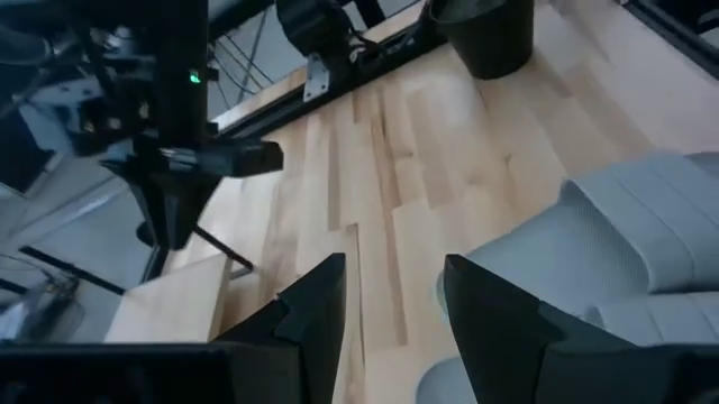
**Question:** Identify whichever of point (171, 120) and point (357, 130) lies farther from the camera.
**Answer:** point (357, 130)

**Question:** Tell me how far into the scene point (136, 184) sits, measured from the camera. (Unit: cm) Digits only.
**Answer:** 27.6

**Question:** How far back from the lens is point (356, 278), in cm? Digits only.
**Answer:** 38.7

**Question:** depth check: point (160, 119) vs point (338, 250), which is farther
**Answer:** point (338, 250)

**Question:** Depth reading at point (611, 223), in cm? Digits only.
**Answer:** 23.3

